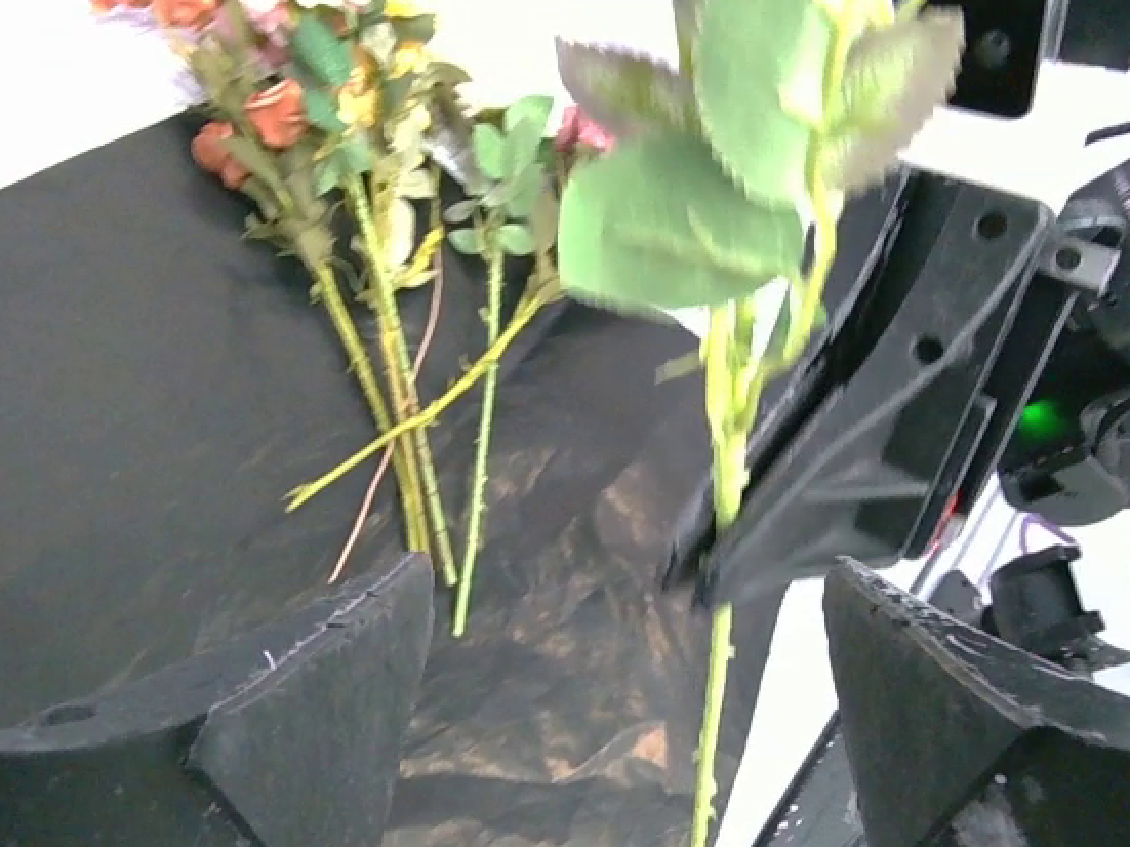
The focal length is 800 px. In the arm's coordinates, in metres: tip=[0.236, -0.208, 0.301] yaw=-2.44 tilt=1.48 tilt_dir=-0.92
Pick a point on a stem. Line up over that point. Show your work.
Stem: at (495, 249)
Where the gripper would land: (311, 830)
Offset right in the image: about 0.032 m
Offset up in the image: about 0.370 m
Image right, in the arm's axes = (cos(yaw), sin(yaw)) = (cos(-2.44), sin(-2.44)) = (-0.764, -0.645)
Image up, in the arm's axes = (-sin(yaw), cos(yaw)) = (0.645, -0.764)
Move = offset right * image right + offset up * image up = 0.032 * (-0.764, -0.645) + 0.370 * (0.645, -0.764) = (0.214, -0.303) m
Goal = tip + move = (0.236, -0.208) + (0.214, -0.303) = (0.450, -0.511) m
Distance to move = sqrt(0.214^2 + (-0.303)^2) = 0.371 m
Lined up before the move (within 0.02 m)? 0.371 >= 0.02, so no
